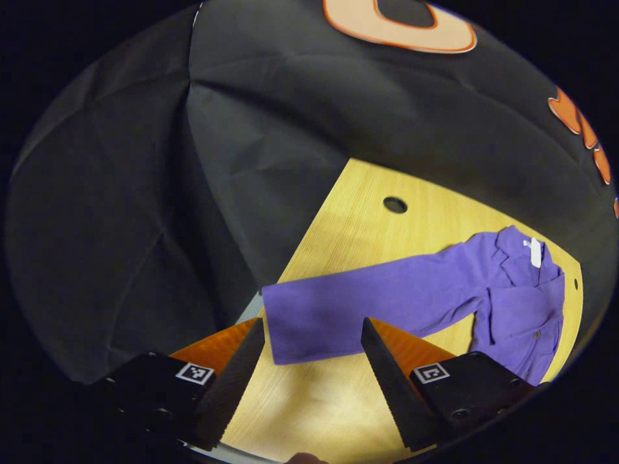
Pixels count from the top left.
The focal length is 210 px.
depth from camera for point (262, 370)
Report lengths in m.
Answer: Roughly 0.214 meters
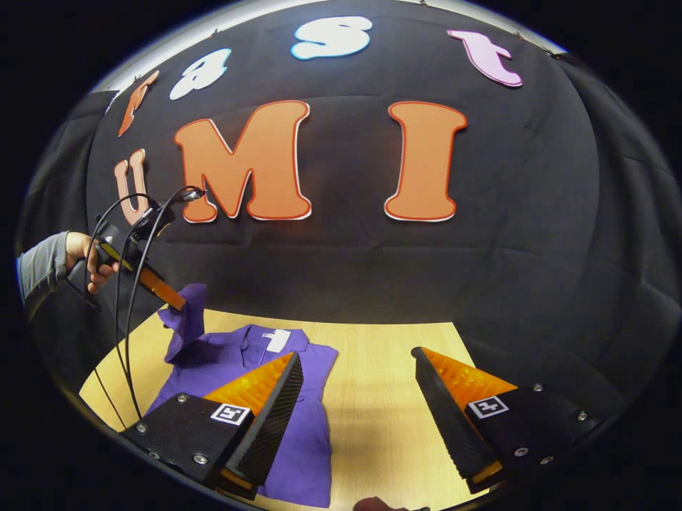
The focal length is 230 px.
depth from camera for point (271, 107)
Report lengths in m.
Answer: Roughly 0.360 meters
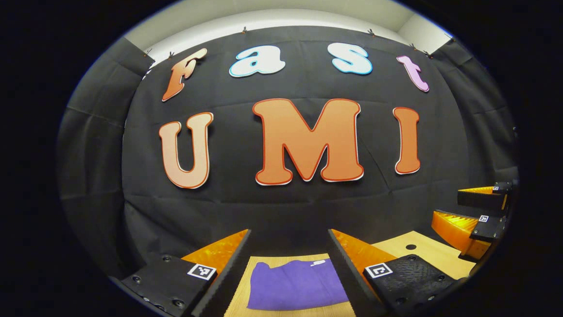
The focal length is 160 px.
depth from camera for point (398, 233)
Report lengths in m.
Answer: Roughly 0.543 meters
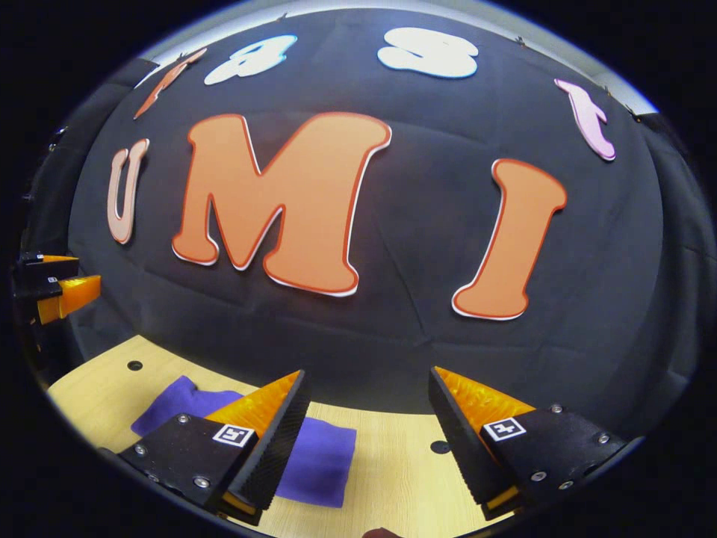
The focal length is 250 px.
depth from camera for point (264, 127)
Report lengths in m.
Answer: Roughly 0.285 meters
